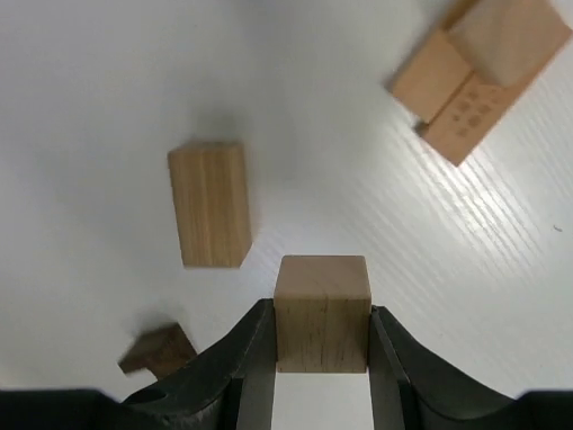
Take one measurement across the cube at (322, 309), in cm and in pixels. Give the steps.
True size ~ 4.0 cm
Opposite edges: (322, 256), (322, 373)
Size in pixels = 373 - 256 = 117 px
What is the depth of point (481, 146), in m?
0.222
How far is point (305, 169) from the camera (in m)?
0.231
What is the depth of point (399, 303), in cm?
26.0
